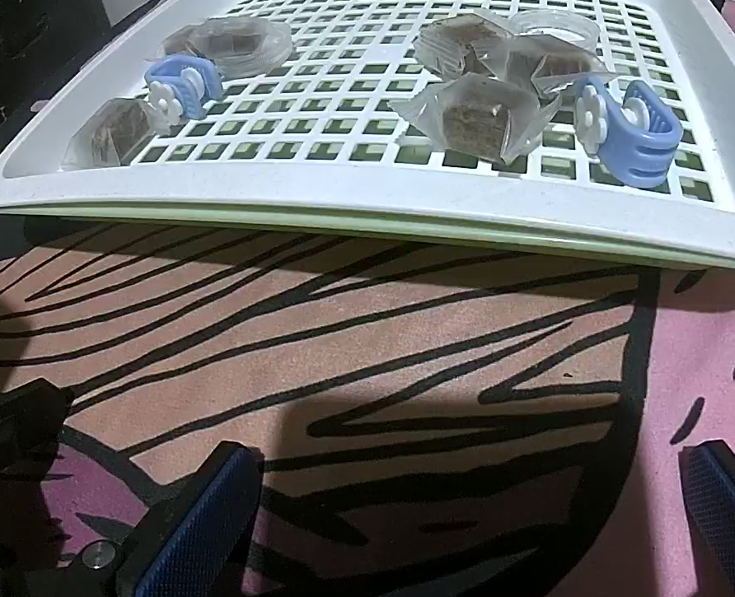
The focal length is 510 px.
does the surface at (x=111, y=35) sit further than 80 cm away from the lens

no

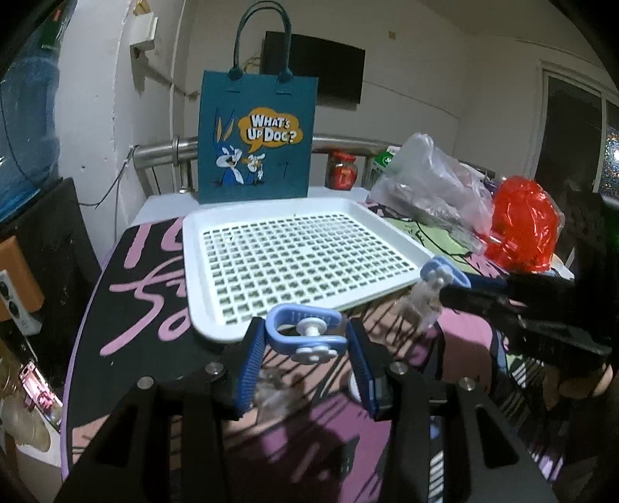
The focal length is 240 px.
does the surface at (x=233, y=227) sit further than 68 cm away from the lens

no

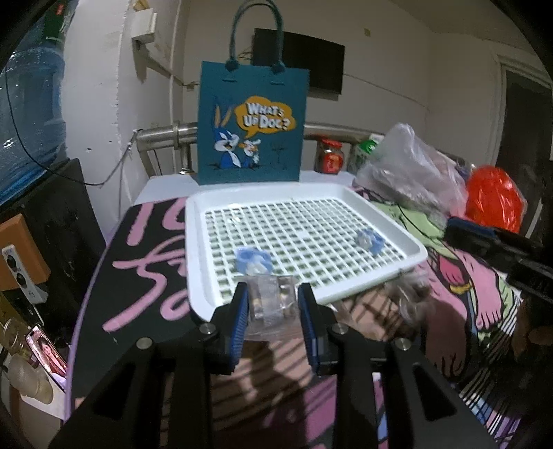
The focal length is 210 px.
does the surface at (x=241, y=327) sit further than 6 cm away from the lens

yes

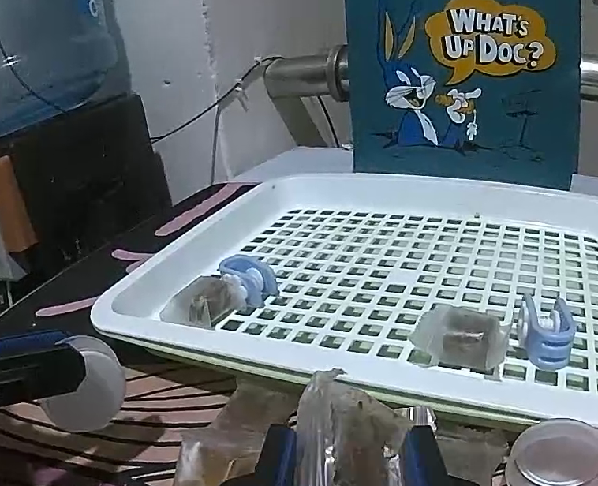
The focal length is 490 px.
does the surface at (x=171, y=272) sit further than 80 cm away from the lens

no

